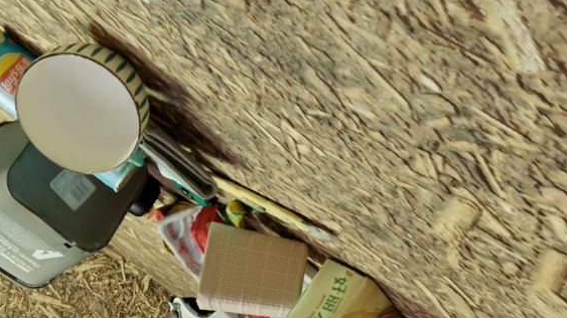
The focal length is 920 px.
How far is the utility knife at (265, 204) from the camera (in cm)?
93.6
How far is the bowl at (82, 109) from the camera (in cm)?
81.6
